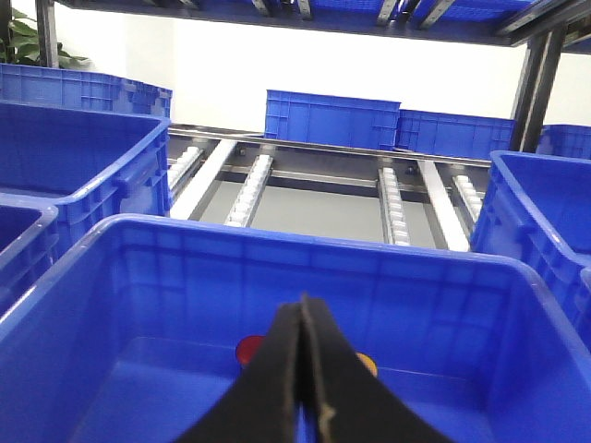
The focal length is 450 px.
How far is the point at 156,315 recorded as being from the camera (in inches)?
20.03

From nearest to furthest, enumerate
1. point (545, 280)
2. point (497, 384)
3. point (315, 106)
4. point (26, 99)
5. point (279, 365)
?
point (279, 365), point (497, 384), point (545, 280), point (315, 106), point (26, 99)

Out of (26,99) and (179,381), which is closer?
(179,381)

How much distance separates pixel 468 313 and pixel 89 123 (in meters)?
0.64

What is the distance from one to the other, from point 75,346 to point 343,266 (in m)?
0.26

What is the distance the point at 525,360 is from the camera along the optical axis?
0.40 m

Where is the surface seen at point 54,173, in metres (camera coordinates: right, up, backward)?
(-0.434, 0.069, -0.812)

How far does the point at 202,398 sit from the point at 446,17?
1.66 metres

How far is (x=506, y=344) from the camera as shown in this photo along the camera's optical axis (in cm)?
44.0

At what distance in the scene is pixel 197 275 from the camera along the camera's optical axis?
1.567 feet

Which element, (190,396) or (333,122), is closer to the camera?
(190,396)

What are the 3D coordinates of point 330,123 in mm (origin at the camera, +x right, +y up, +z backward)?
(95, 269, -1372)

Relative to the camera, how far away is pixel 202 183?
0.88 m

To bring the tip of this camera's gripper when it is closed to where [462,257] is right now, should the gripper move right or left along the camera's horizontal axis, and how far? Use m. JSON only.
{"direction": "right", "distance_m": 0.157}

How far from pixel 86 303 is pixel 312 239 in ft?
0.71

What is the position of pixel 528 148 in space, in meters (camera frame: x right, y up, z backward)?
(0.827, 0.229, -1.642)

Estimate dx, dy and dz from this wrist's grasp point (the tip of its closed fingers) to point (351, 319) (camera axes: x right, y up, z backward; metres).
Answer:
(0.055, -0.084, -0.367)

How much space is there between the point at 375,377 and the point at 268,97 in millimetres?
1337

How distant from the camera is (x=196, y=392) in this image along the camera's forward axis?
1.534ft

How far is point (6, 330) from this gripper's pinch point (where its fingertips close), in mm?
294

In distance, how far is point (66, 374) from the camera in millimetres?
395

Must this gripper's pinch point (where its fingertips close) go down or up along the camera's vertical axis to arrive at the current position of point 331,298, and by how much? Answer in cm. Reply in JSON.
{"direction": "down", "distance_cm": 5.9}

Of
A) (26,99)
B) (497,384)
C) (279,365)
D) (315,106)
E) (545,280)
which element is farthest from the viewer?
(26,99)

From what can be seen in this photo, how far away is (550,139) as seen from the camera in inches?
65.20

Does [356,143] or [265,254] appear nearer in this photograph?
[265,254]

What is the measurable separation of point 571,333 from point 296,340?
0.34 meters

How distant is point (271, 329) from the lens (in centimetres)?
9.8
